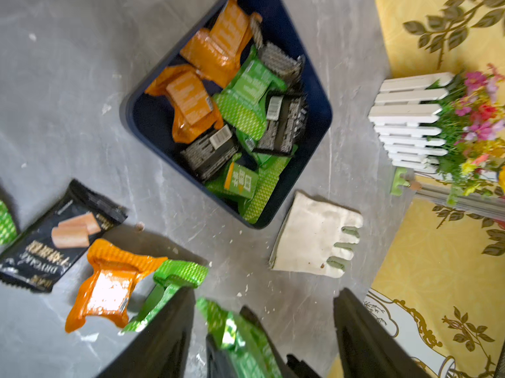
how much do we shift the wrist sideways to center the fingers on the black cookie packet located at 41,254
No need to be exact. Write numbers in words.
Left: eighteen centimetres
In the photo, does the green packet located at 176,275 appear to the left of the hand? (Y/N)
Y
How far is the black cookie packet located at 41,254 beyond where the jaws currently end, along the gripper axis? No need to be exact. Write numbers in words.
Seven centimetres
